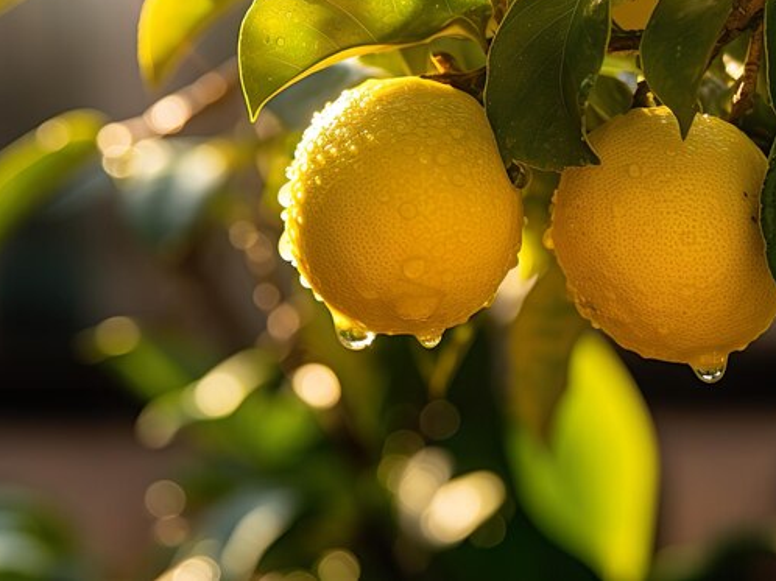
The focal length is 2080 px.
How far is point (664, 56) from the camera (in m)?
0.468
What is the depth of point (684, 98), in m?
0.465
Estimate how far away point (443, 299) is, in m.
0.490
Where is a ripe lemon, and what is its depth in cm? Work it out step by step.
Position in the image: (399, 209)
Edge pixels: (396, 78), (405, 330)
Span in the image = √((405 − 396)² + (330 − 78)²) = 252 px
Actual span ≈ 5.9 cm
Distance = focal length × actual span ÷ span in the image = 2080 × 5.9 ÷ 252 = 48.7 cm
